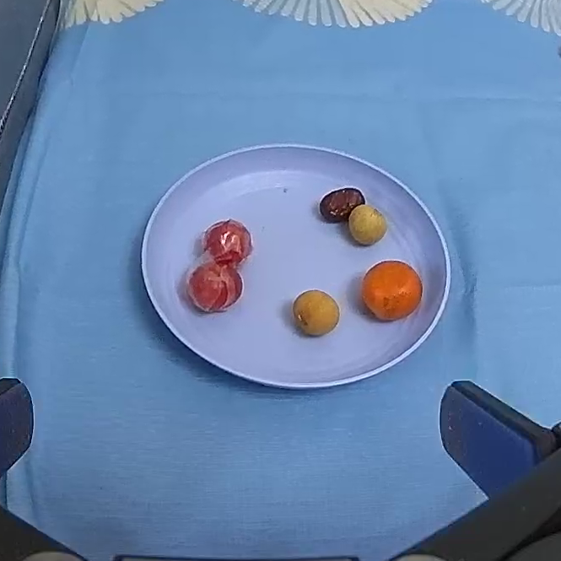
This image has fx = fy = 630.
(1) Set down on a tray, which would leave less free space on it, the orange seen at <391, 290> or the plate seen at <208, 345>?
Solution: the plate
(2) Would recording the width of the orange seen at <391, 290> in place of the width of the plate seen at <208, 345> overestimate or underestimate the true width of the plate seen at <208, 345>?
Solution: underestimate
(3) After mirroring the image left-to-right, is the orange seen at <391, 290> on the left or right side?
Solution: left
